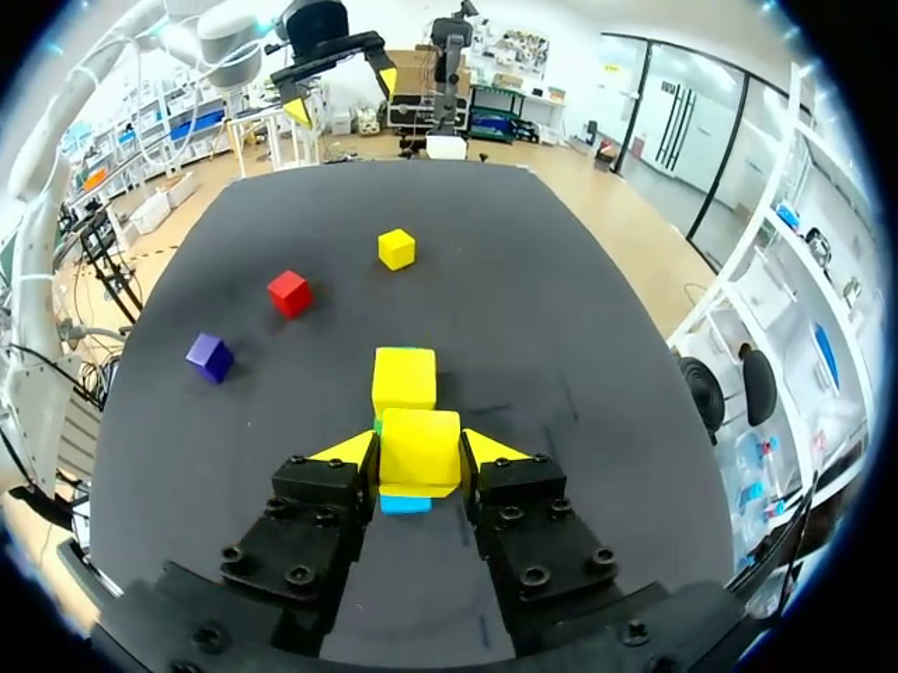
The yellow cube at (x=394, y=244) is roughly 0.039 m across.
From the camera's viewpoint, the farther of the yellow cube at (x=394, y=244) and the purple cube at (x=211, y=356) is the yellow cube.
